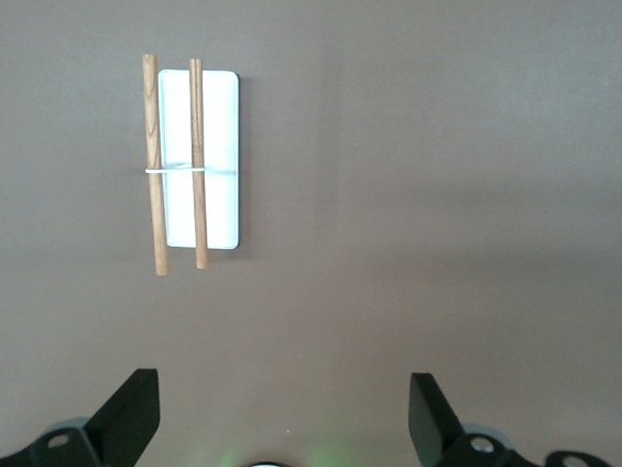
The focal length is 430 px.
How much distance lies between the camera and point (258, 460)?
2.288ft

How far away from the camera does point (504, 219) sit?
23.17 inches

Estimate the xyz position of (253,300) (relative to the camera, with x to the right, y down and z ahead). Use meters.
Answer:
(-0.085, 0.099, 0.636)

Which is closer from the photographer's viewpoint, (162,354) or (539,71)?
(539,71)

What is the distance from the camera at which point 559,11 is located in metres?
0.528

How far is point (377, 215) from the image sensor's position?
59.7cm

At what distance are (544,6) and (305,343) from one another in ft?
1.813

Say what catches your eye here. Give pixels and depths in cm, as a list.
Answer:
- rack (219, 160): 58.6 cm

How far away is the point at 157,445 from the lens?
701 millimetres

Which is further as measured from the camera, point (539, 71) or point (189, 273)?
point (189, 273)

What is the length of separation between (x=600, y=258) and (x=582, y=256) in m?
0.025

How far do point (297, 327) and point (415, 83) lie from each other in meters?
0.382

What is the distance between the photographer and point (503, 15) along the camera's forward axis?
1.748 feet

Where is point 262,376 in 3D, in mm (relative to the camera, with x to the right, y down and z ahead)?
(-75, 222, 662)

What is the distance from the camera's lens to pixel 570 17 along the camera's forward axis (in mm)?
529

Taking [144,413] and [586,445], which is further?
[586,445]

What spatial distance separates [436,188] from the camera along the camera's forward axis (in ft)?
1.919

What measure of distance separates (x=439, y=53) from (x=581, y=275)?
14.49 inches
